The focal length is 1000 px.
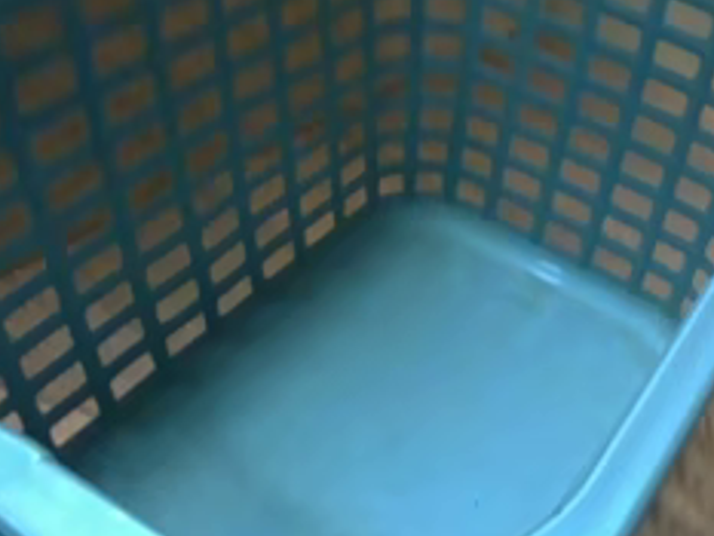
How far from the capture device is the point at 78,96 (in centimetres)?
43.8

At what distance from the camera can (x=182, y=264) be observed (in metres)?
0.541

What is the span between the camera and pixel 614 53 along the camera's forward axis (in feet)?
1.759

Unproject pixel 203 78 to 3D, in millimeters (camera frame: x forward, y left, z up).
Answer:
(491, 64, 84)

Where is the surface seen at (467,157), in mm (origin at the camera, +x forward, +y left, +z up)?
(634, -70, 69)

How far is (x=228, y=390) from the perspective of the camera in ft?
1.791

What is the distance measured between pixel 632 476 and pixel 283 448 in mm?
334

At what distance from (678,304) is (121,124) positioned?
319mm

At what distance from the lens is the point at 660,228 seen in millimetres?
567

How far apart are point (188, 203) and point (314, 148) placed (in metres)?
0.095

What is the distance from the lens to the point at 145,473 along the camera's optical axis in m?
0.509

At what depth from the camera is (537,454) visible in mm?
525

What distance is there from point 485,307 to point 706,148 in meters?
0.163

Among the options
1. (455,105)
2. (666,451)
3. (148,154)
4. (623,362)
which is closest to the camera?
(666,451)

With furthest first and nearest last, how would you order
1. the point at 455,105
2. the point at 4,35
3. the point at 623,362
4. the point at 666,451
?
the point at 455,105 → the point at 623,362 → the point at 4,35 → the point at 666,451

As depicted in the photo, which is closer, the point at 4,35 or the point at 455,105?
the point at 4,35

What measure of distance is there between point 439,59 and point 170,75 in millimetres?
185

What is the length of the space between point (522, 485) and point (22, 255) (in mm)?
253

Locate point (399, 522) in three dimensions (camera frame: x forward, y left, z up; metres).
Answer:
(0.494, -0.021, -0.126)

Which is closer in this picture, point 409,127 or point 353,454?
point 353,454

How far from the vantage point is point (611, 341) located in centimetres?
58.6

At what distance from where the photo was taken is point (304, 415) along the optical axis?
0.538 meters

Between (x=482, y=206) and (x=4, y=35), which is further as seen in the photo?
(x=482, y=206)
